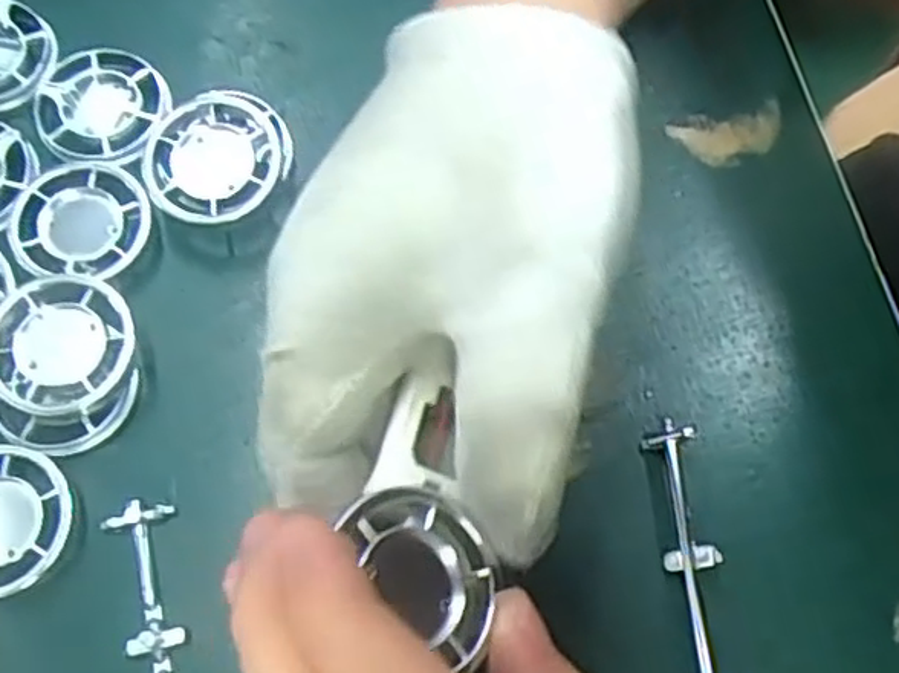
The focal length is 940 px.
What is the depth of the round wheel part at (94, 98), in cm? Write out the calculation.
Opposite edges: (33, 104), (172, 104)
True span ≈ 4.2 cm
Span in pixels = 172 − 33 = 139 px
Depth = focal length × true span ÷ span in pixels = 940 × 4.2 ÷ 139 = 28.4 cm
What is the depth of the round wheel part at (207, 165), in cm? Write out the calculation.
Opposite edges: (142, 156), (293, 156)
True span ≈ 4.3 cm
Span in pixels = 293 − 142 = 151 px
Depth = focal length × true span ÷ span in pixels = 940 × 4.3 ÷ 151 = 26.8 cm
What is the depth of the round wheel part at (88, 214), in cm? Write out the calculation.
Opposite edges: (9, 220), (152, 220)
True span ≈ 4.1 cm
Span in pixels = 152 − 9 = 143 px
Depth = focal length × true span ÷ span in pixels = 940 × 4.1 ÷ 143 = 27.0 cm
